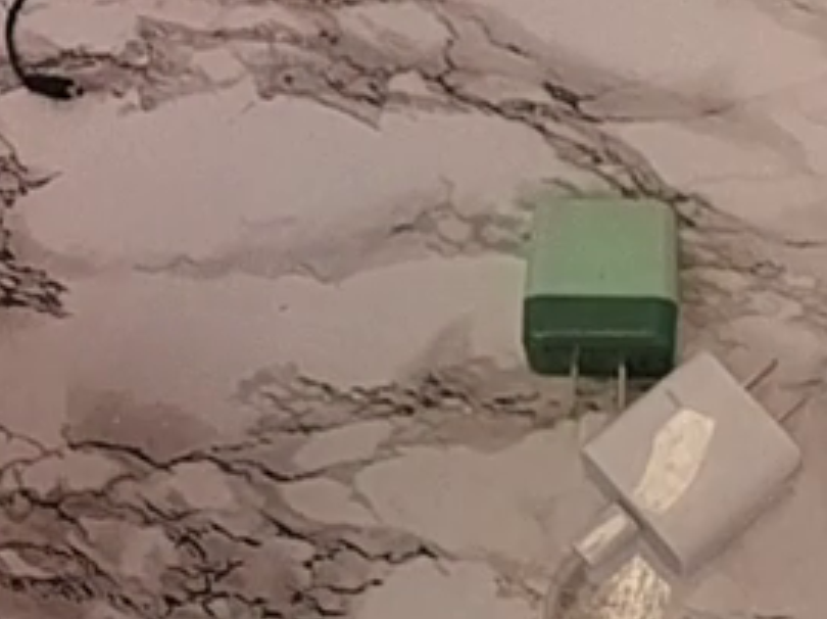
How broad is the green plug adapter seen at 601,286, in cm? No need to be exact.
4 cm
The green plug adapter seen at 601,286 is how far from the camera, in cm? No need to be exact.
28 cm
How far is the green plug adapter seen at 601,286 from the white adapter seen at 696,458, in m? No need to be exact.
0.05 m
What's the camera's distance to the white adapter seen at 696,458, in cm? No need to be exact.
26 cm
